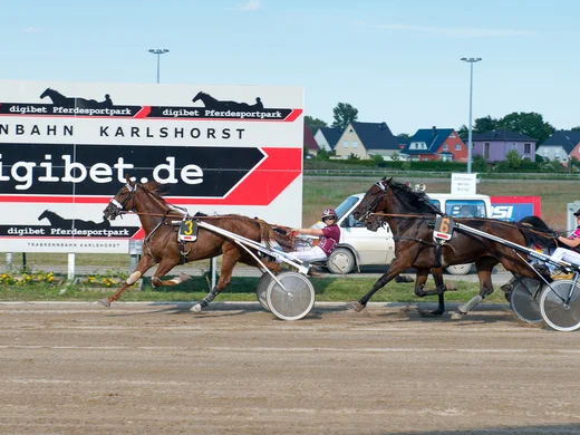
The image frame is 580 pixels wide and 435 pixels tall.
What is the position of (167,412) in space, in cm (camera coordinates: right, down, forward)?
(-95, 152, 712)

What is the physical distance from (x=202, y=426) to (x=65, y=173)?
9.19 m

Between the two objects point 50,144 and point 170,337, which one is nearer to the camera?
point 170,337

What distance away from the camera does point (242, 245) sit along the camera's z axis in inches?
494

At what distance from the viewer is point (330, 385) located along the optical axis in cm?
812

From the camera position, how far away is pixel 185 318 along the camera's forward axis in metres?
12.4

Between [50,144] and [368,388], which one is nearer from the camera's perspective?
[368,388]

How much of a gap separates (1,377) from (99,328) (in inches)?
119

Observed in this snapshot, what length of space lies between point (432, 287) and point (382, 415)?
9688 millimetres

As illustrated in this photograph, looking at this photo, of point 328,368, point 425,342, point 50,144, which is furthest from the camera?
point 50,144

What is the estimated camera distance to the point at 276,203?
15.2 metres

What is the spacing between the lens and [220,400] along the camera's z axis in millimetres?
7518

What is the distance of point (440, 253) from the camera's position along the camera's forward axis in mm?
12242

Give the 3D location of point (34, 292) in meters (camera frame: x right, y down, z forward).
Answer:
(-4.19, 1.23, 14.90)

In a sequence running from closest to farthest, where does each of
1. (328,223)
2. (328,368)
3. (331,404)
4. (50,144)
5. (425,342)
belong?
(331,404), (328,368), (425,342), (328,223), (50,144)

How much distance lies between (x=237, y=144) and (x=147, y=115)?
1.55 metres

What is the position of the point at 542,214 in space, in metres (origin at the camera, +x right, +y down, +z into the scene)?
(10.58, -0.12, 38.32)

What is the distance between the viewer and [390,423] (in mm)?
6890

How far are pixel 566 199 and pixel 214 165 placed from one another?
3100 cm

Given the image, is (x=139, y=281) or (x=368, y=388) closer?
(x=368, y=388)

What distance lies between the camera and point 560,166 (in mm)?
75202

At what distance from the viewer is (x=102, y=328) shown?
11.3m

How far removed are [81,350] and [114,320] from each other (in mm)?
2346
